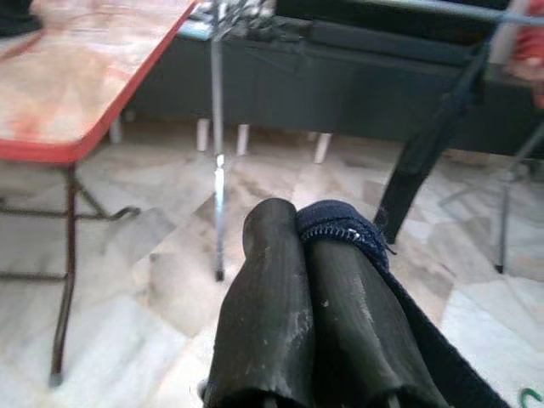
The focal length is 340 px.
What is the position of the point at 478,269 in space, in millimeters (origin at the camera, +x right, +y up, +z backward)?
(772, -243, -1273)

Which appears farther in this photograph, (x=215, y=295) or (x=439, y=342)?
(x=215, y=295)

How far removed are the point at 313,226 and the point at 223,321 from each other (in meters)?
0.029

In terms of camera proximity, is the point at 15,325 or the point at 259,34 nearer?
the point at 15,325

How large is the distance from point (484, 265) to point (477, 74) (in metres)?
0.744

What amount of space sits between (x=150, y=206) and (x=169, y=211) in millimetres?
79

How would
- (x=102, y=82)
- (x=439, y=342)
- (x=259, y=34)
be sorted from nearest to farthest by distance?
1. (x=439, y=342)
2. (x=102, y=82)
3. (x=259, y=34)

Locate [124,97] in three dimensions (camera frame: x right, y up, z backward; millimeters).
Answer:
(-156, 112, -357)

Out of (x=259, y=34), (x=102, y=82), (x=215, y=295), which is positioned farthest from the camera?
(x=259, y=34)

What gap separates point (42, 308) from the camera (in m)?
0.893

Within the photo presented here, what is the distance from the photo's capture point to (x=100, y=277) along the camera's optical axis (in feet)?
3.264

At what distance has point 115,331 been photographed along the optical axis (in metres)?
0.879

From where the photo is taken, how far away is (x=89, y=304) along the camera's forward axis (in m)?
0.924

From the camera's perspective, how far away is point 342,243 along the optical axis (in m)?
0.073

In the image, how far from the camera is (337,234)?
75mm

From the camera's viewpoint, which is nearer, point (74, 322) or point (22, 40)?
point (22, 40)

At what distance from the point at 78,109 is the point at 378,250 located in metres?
0.316

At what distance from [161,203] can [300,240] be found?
1291 mm

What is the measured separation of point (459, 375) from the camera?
2.96 inches

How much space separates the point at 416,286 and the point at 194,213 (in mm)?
826

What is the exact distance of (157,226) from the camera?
3.924 ft

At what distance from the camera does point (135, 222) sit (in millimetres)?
1194

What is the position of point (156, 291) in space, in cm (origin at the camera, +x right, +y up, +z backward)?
(-33.6, -25.4, -98.6)
